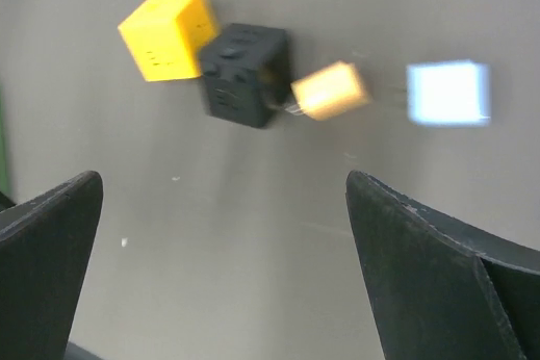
[INFO] required jaw opening for the black cube socket near (247,71): 7.3 centimetres
[INFO] nearer item, the yellow cube socket near (165,32) vs the black cube socket near (247,71): the black cube socket
